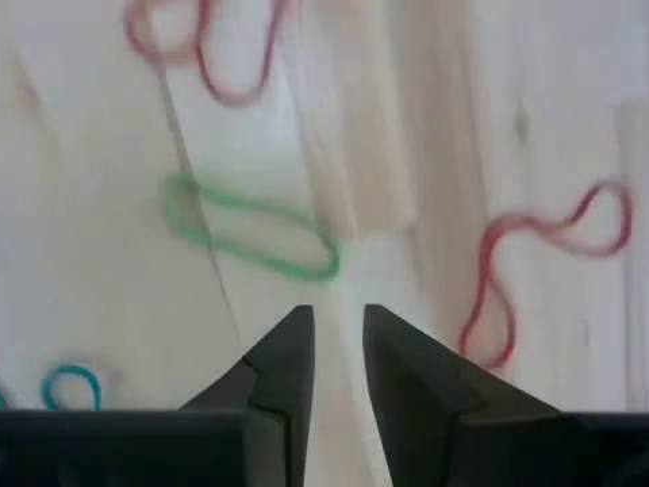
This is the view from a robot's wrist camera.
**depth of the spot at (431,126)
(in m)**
0.192 m.

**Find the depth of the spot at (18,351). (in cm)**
Looks like 16.1 cm.

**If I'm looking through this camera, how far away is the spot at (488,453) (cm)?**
The depth is 5.2 cm.

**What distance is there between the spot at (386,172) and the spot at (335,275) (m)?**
My estimate is 0.049 m.

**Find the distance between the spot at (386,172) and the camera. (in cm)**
It's roughly 19.0 cm from the lens.

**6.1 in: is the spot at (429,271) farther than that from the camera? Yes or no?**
yes

